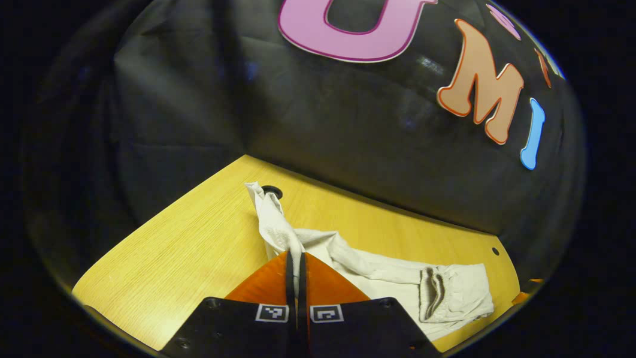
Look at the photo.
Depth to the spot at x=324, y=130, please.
41.1 centimeters.
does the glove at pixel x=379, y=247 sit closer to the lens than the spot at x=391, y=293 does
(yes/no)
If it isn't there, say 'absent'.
absent
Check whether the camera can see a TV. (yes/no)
no
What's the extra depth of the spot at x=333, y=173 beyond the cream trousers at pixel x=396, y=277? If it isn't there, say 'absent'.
Looks like 20.6 centimeters.
